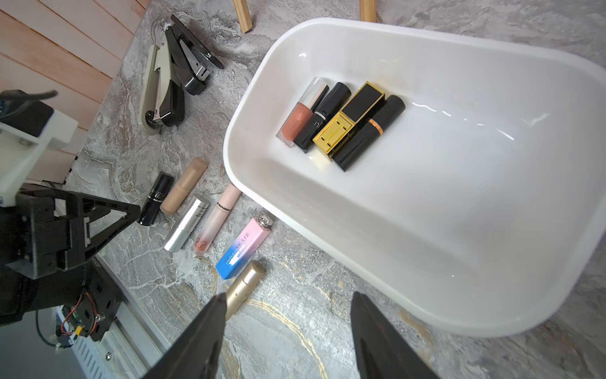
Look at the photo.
Input: I want to know how far the spot at pixel (x=304, y=262) is from the camera.
Output: 8.6 inches
Input: What's the camera's distance to the white storage box at (x=426, y=230)?
Output: 7.1 inches
Input: Please compare the spot at pixel (x=240, y=233) and the spot at pixel (x=289, y=37) and say which is nearer to the camera.
Output: The spot at pixel (x=289, y=37)
Input: Estimate the camera's range to the spot at pixel (x=282, y=110).
Output: 9.6 inches
Input: What is the distance between the camera and the spot at pixel (x=123, y=319)?
Output: 11.9 inches
